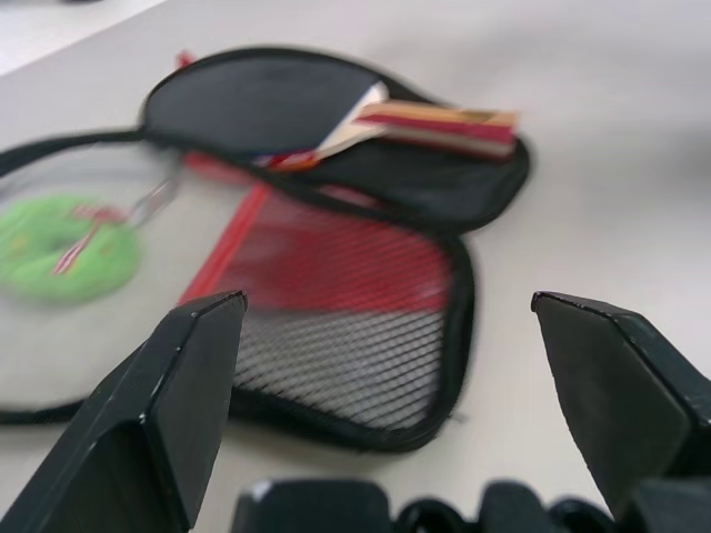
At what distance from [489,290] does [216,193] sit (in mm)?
159

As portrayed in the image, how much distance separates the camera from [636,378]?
0.07 meters

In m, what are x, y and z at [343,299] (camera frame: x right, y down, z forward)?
(-0.004, 0.013, 0.193)

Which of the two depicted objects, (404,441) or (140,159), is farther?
(140,159)

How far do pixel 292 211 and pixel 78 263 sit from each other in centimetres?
10.6

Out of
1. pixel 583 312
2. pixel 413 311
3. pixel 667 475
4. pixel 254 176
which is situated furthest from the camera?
pixel 254 176

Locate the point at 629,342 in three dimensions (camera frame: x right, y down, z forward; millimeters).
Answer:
(45, 12, 70)

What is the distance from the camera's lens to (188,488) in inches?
2.69

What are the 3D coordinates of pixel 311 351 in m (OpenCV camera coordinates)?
(-0.017, 0.033, 0.176)

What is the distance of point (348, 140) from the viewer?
0.912 ft

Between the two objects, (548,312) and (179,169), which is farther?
(179,169)

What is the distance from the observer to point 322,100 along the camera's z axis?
0.32 m

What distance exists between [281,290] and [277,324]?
19 mm

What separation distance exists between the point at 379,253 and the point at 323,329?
0.05 meters

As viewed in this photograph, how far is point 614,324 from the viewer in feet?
0.24

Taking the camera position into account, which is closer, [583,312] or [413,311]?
[583,312]

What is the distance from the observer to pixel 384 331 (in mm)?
182

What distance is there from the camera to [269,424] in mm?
155

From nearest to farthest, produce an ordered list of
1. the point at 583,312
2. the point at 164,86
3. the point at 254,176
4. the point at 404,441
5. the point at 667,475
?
the point at 667,475 → the point at 583,312 → the point at 404,441 → the point at 254,176 → the point at 164,86

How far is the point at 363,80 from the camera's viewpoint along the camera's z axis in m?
0.34

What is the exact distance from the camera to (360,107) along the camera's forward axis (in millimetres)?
309

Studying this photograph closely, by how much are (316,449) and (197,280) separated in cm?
9.7

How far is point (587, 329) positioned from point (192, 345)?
7.1 centimetres
